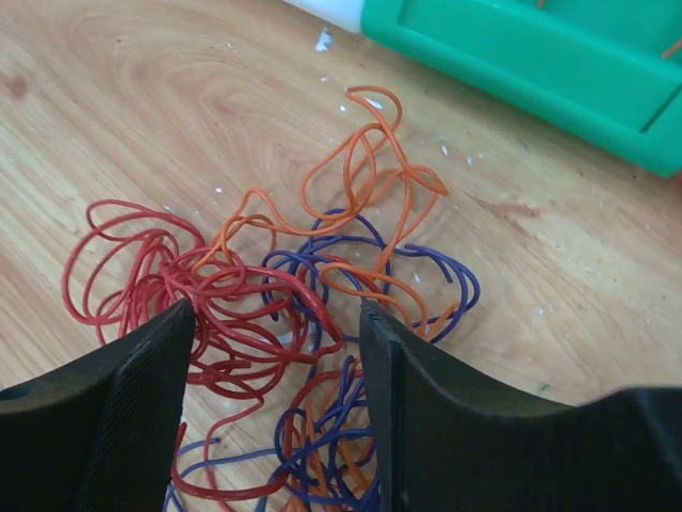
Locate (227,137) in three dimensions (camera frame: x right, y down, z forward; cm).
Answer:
(-5.3, -5.6, 21.0)

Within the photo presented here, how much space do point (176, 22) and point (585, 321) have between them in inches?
9.18

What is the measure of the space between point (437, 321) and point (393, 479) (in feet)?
0.283

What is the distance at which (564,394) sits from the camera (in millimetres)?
168

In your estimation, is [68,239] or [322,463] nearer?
[322,463]

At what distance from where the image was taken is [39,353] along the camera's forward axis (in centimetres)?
19.9

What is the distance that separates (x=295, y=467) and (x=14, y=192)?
196mm

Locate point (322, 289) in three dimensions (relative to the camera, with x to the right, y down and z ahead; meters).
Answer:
(-0.008, 0.014, 0.185)

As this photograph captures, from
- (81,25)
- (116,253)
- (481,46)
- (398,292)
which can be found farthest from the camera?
(81,25)

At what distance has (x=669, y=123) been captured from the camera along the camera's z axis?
0.145 metres

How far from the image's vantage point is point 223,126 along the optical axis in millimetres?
212

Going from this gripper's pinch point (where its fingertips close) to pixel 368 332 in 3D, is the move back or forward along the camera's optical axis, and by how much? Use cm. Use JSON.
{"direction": "back", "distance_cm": 1.8}

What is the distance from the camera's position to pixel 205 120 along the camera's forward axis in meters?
0.214

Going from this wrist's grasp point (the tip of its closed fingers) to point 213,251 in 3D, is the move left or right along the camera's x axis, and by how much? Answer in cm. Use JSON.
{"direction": "left", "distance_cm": 3.2}

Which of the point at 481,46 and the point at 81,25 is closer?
the point at 481,46

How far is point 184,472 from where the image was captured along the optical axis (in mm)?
179

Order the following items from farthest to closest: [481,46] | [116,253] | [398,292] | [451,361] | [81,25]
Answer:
[81,25] > [116,253] > [398,292] > [481,46] > [451,361]

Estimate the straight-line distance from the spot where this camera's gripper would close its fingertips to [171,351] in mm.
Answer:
42

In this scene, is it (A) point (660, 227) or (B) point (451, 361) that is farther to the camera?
(A) point (660, 227)

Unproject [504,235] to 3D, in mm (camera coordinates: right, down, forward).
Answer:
(63, -8, 183)

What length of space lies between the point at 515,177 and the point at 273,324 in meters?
0.113

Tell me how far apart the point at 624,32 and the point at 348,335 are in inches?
6.37

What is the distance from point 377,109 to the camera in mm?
203

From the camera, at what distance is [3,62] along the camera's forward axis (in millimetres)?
242

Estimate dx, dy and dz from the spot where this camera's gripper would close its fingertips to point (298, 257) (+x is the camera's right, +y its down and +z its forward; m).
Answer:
(0.003, -0.018, 0.039)

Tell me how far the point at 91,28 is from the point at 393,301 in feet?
0.725

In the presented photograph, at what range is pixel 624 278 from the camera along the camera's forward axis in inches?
6.86
